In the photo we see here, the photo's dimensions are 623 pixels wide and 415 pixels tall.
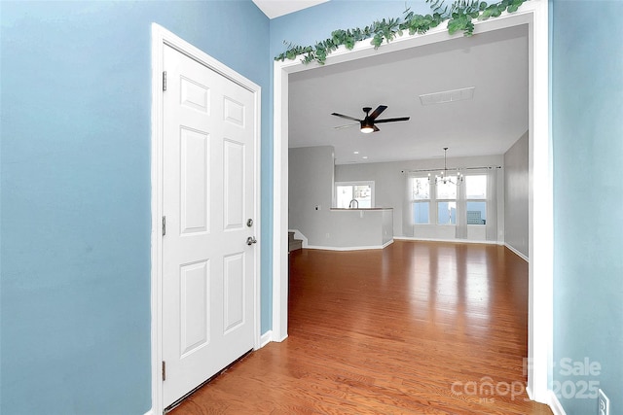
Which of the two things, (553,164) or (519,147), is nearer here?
(553,164)

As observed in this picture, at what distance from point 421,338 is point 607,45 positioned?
89.6 inches

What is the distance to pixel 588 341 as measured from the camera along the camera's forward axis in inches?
51.3

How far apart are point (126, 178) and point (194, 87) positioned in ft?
2.34

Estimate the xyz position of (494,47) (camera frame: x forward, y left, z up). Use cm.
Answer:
(299, -183, 160)

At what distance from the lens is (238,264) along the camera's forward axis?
2193mm

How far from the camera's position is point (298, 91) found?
421 cm

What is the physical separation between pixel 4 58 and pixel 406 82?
376 cm

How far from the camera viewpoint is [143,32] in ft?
4.93

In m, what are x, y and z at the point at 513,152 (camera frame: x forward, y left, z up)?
(7.59, -5.11, 1.40)

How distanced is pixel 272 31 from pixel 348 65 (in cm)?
116

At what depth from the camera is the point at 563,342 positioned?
5.20 ft

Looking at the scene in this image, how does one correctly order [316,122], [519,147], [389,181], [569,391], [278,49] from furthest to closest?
[389,181] → [519,147] → [316,122] → [278,49] → [569,391]

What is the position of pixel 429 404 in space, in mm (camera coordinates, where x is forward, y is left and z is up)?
(1727, -681, -1138)

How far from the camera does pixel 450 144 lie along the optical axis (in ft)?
24.7

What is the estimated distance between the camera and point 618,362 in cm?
107

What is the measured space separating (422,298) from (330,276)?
64.7 inches

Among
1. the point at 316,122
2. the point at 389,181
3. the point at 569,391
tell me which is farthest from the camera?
the point at 389,181

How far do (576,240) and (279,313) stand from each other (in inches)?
79.8

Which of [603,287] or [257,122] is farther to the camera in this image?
[257,122]

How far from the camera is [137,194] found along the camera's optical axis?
1.48 metres

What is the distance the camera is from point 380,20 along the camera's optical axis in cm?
212

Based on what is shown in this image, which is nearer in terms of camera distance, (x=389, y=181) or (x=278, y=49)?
(x=278, y=49)
